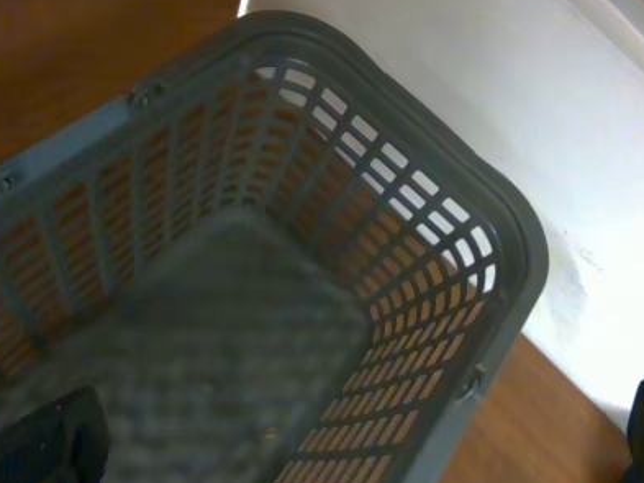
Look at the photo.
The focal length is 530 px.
Find which of the spot at (104,89) and the spot at (348,156) lies farther from the camera.
Answer:
The farther one is the spot at (104,89).
Could you estimate how far the spot at (395,292) is from the camera?
Answer:
The camera is 56.1 cm from the spot at (395,292).
What distance is there between the spot at (395,292) and the spot at (104,89)?
Answer:
approx 38.2 cm
Please report the distance between the lens and the spot at (521,131).
Answer:
Looks like 53.6 cm.
